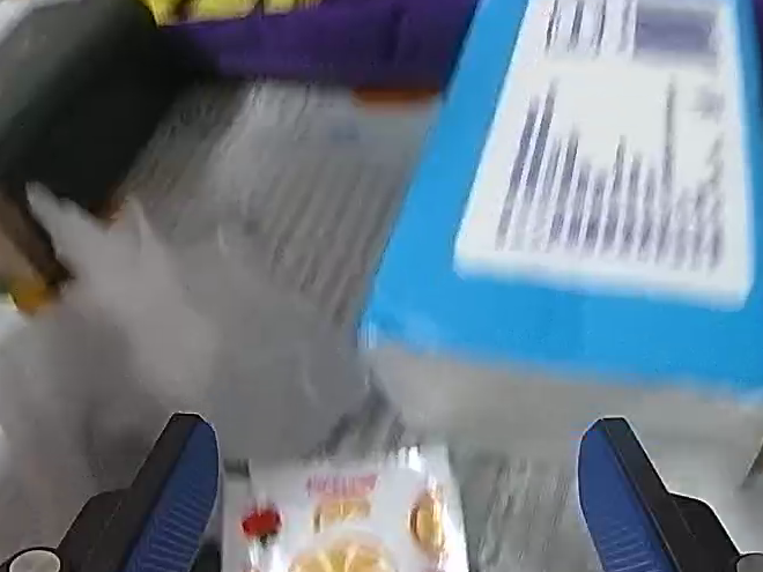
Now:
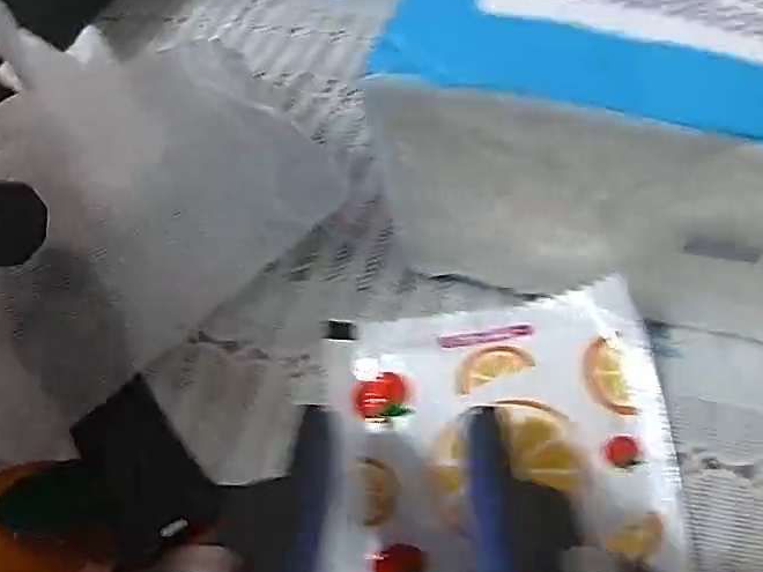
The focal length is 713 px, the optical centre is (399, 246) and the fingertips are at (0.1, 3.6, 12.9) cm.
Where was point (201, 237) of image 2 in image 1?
[251, 426]
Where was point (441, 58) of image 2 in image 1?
[421, 318]
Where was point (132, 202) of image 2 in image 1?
[188, 396]
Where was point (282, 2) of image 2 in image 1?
[301, 150]
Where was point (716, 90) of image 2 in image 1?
[656, 335]
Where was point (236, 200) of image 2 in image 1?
[279, 391]
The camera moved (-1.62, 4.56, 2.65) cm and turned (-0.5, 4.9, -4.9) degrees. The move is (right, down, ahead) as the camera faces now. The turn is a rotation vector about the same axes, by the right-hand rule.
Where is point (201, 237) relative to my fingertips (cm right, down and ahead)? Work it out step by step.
Match in image 1: (251, 426)
Lens distortion: small
Corrected for the turn = (251, 426) rotated by (0.5, -4.9, 4.9) degrees = (172, 407)
Shift in y = 407 - 237 = 170 px
Pixels from centre = 407 - 246 = 161 px
Depth = (focal length × move down - pixels from centre × move ahead) / shift = (713 × 4.56 - 161 × 2.65) / 170 = (3251.28 - 426.65) / 170 = 2824.63 / 170 = 16.6 cm
Right of the camera = (x - centre x) × depth / focal length = (201 - 399) × 16.6 / 713 = -4.6 cm
Down from the camera = (y - centre y) × depth / focal length = (237 - 246) × 16.6 / 713 = -0.2 cm
From the fingertips = (right, down, depth) - fingertips = (-4.6, -0.2, 16.6) - (0.1, 3.6, 12.9) = (-4.7, -3.8, 3.7) cm
Would closing now pinch that exact spot? no
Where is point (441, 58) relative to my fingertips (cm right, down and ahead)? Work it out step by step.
Match in image 1: (421, 318)
Lens distortion: small
Corrected for the turn = (421, 318) rotated by (0.5, -4.9, 4.9) degrees = (354, 311)
Shift in y = 311 - 58 = 253 px
Pixels from centre = 311 - 246 = 65 px
Depth = (focal length × move down - pixels from centre × move ahead) / shift = (713 × 4.56 - 65 × 2.65) / 253 = (3251.28 - 172.25) / 253 = 3079.03 / 253 = 12.2 cm
Right of the camera = (x - centre x) × depth / focal length = (441 - 399) × 12.2 / 713 = 0.7 cm
Down from the camera = (y - centre y) × depth / focal length = (58 - 246) × 12.2 / 713 = -3.2 cm
From the fingertips = (right, down, depth) - fingertips = (0.7, -3.2, 12.2) - (0.1, 3.6, 12.9) = (0.6, -6.8, -0.7) cm
Would closing now pinch that exact spot? no
